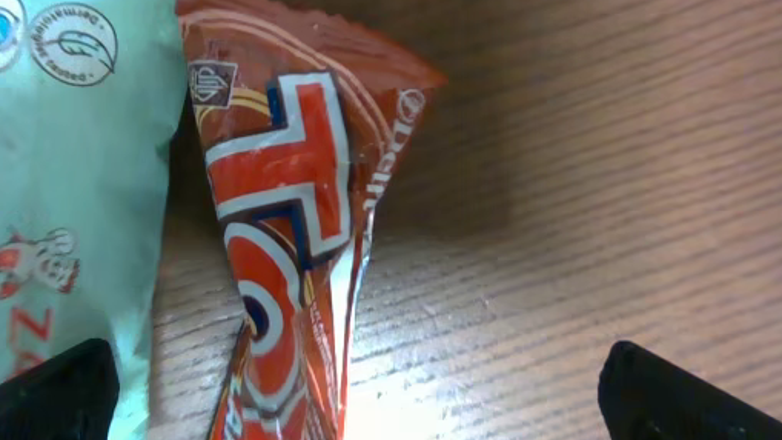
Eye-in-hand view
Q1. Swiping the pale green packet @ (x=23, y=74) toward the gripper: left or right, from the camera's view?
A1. Right

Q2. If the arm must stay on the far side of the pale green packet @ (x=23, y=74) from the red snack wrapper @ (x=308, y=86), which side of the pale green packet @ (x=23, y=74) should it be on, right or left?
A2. Left

